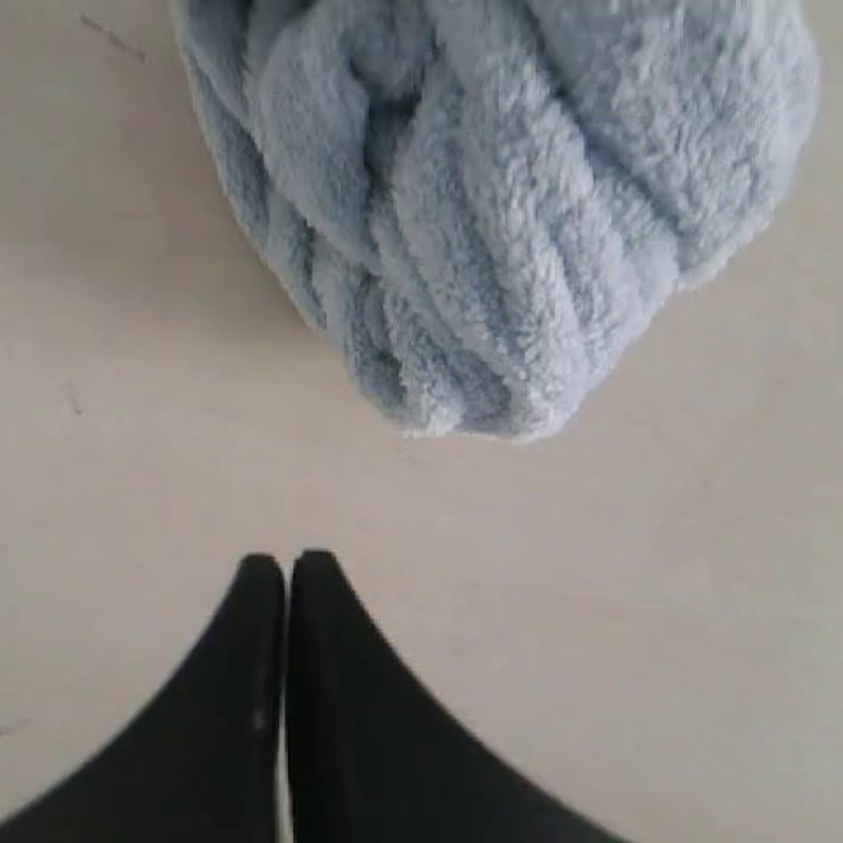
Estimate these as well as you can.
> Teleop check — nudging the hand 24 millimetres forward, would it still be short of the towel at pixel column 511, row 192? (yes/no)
yes
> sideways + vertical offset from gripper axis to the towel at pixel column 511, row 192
37 millimetres to the right and 51 millimetres up
